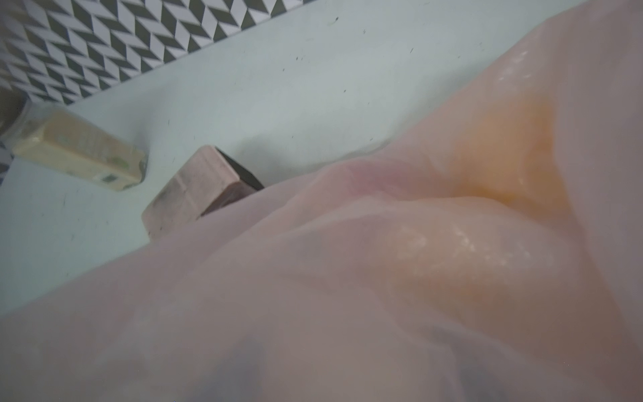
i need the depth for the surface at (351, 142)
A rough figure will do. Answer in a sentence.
The distance between the lens and the surface at (351, 142) is 19 cm.
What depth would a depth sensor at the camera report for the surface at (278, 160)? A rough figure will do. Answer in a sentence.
Measured from the camera, the surface at (278, 160) is 21 cm away.
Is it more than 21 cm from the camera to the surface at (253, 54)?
Yes
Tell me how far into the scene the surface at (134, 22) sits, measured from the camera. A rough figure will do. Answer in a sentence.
The photo places the surface at (134, 22) at a depth of 30 cm.
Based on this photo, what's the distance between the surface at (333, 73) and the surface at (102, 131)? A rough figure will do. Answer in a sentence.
The distance separating the surface at (333, 73) and the surface at (102, 131) is roughly 25 cm.
